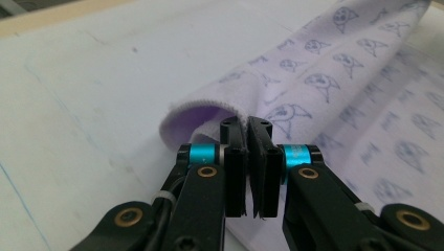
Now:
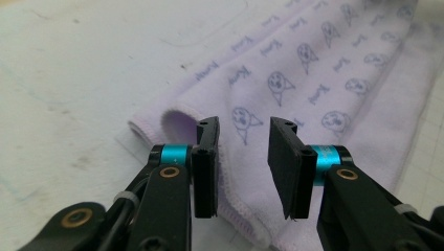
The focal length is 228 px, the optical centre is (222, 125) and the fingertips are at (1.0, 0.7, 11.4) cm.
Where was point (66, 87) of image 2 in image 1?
[127, 134]
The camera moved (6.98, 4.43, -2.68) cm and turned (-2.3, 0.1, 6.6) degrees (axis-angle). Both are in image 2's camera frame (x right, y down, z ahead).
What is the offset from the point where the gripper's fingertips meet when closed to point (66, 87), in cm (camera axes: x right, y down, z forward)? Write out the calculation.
In image 1: (127, 134)
Lens distortion: small
With the camera's turn undone = (127, 134) rotated by (2.3, -0.1, -6.6) degrees = (128, 136)
Disparity in x = 128 - 66 = 62 px
Pixels from centre = 128 - 222 = -94 px
Depth = (focal length * move right - pixels from centre * move ahead) / disparity = (228 * 6.98 - (-94) * (-2.68)) / 62 = (1591.44 - 251.92) / 62 = 1339.52 / 62 = 21.6 cm
Right of the camera ~ -14.9 cm
Down from the camera ~ -3.7 cm
Offset = (right, down, depth) - fingertips = (-14.9, -3.7, 21.6) - (1.0, 0.7, 11.4) = (-15.9, -4.4, 10.2) cm
Would closing now pinch that exact spot? no
